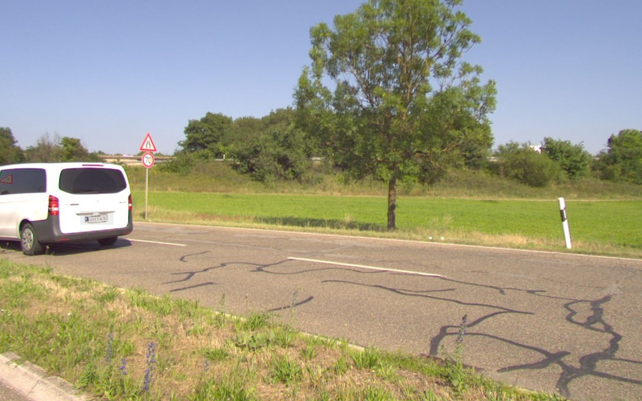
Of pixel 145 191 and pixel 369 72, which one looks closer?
pixel 145 191

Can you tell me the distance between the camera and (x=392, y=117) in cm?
1433

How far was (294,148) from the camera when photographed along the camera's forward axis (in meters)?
59.2

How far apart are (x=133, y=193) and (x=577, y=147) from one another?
71.4 meters

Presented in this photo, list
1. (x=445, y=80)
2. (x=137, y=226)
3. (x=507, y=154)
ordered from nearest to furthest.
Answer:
(x=137, y=226), (x=445, y=80), (x=507, y=154)

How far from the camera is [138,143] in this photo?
59.3 ft

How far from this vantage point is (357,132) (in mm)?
13900

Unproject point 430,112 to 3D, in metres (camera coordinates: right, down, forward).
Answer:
(2.95, -2.31, 12.90)

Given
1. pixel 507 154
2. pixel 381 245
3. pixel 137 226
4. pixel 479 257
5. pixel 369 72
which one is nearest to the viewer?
pixel 479 257

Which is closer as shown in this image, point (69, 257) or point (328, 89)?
point (69, 257)

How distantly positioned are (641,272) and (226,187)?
5255cm

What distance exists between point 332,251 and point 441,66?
689 cm

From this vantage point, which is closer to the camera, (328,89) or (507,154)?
(328,89)

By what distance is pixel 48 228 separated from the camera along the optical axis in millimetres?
8995

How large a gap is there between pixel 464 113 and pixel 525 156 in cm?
5392

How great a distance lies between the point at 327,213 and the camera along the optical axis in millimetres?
26643

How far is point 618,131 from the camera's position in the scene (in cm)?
7450

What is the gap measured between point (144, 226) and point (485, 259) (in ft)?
21.6

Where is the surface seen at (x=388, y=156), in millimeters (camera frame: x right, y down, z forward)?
(1867, -1203, 13306)

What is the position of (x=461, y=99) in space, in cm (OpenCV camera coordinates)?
(350, -246, 1199)

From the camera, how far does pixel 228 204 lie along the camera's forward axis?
33.2m

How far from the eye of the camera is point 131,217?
950 centimetres

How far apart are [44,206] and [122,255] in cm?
170
